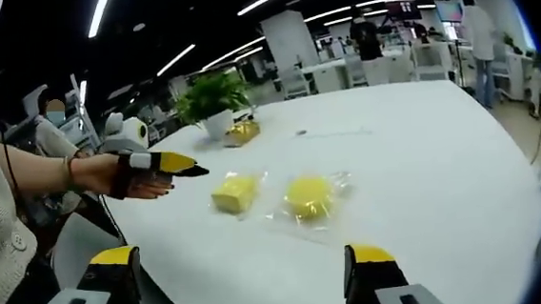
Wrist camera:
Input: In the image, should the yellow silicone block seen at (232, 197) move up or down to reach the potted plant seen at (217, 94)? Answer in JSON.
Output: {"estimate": "up"}
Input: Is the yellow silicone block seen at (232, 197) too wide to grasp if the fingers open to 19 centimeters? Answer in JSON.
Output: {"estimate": false}
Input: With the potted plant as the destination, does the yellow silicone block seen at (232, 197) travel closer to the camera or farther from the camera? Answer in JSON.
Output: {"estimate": "farther"}
